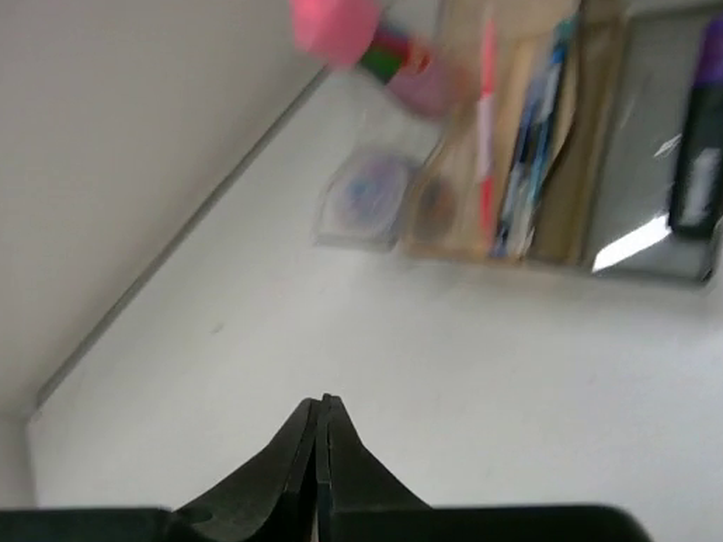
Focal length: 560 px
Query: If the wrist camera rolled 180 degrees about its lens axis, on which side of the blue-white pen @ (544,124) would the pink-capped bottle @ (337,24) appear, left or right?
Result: Right
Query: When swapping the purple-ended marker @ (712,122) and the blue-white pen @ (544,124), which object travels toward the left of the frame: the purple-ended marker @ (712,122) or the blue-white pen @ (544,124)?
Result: The purple-ended marker
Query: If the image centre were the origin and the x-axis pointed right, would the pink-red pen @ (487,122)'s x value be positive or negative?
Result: Positive
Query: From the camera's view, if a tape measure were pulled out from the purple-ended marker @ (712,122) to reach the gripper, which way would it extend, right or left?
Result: Left
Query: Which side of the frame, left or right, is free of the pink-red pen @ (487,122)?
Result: Left
